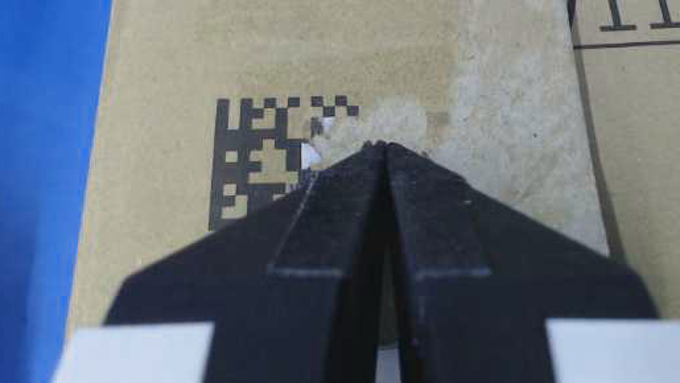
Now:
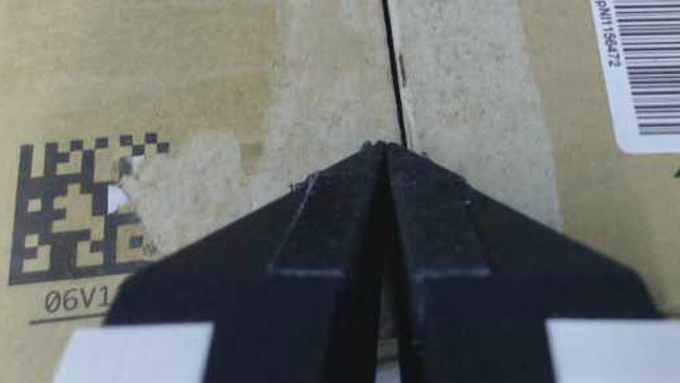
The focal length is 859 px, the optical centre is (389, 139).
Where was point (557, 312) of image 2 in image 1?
on the gripper
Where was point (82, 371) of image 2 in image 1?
on the gripper
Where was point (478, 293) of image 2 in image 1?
on the gripper
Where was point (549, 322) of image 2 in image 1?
on the gripper
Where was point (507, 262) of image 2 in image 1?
on the gripper
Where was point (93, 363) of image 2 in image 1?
on the gripper
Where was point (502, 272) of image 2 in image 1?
on the gripper
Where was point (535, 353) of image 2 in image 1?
on the gripper
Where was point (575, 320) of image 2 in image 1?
on the gripper
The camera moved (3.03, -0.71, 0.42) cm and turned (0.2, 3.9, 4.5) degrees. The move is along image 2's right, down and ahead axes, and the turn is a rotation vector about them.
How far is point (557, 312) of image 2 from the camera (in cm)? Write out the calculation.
In image 1: it moves with the camera, so can't triangulate
Estimated depth ~ 8.7 cm
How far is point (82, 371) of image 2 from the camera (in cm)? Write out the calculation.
In image 1: it moves with the camera, so can't triangulate
Estimated depth ~ 7.9 cm
